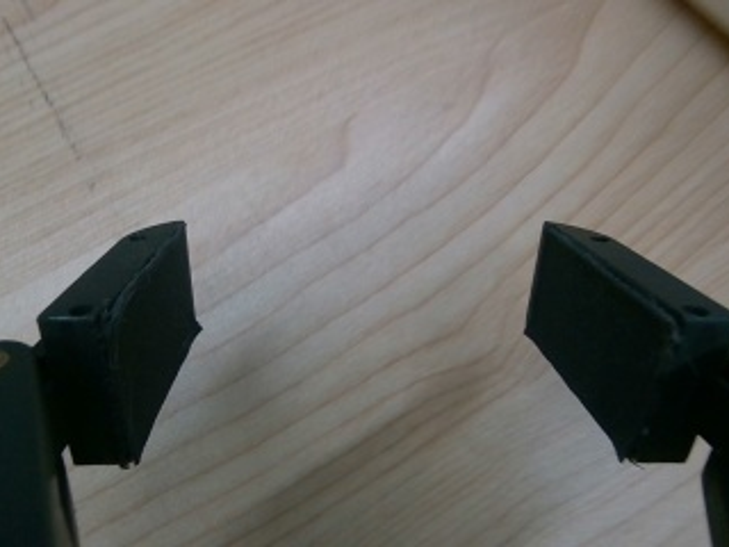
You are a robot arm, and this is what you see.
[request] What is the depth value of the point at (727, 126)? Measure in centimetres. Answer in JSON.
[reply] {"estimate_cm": 15.4}
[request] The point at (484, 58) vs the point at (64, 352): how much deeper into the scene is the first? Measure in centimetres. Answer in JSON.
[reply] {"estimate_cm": 9.1}
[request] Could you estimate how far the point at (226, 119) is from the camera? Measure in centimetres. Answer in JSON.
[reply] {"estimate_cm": 14.3}
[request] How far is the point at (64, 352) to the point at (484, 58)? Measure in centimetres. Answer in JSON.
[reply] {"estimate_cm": 14.5}
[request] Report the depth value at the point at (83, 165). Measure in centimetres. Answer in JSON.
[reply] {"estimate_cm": 13.4}
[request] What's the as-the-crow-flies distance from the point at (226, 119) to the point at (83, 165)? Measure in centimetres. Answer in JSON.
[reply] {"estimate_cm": 4.2}
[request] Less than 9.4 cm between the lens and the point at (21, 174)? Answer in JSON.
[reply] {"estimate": false}
